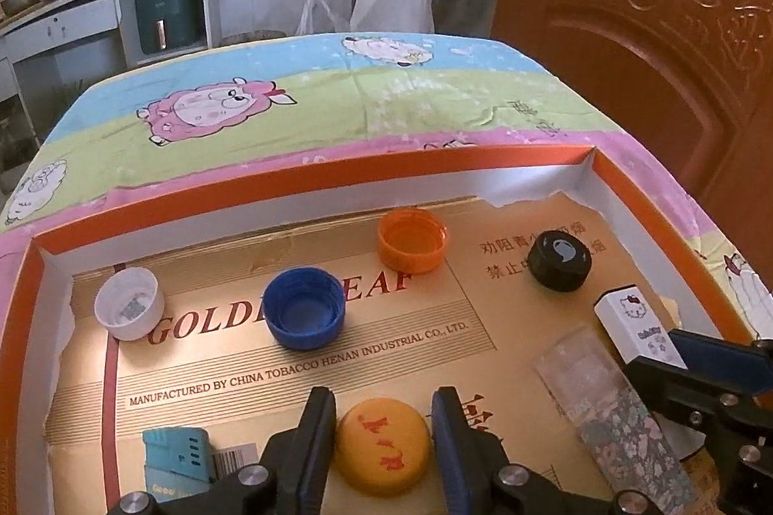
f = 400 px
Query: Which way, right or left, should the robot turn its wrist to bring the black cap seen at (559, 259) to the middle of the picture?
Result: right
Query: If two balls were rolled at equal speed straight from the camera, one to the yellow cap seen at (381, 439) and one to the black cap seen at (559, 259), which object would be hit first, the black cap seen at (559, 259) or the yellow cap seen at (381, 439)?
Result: the yellow cap
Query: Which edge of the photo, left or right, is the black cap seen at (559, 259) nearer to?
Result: right
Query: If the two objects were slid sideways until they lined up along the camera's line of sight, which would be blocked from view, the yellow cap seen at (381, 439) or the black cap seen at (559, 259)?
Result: the black cap
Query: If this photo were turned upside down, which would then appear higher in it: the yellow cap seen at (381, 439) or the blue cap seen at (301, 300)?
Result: the yellow cap
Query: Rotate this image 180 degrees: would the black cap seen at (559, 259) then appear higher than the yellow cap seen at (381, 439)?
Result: no
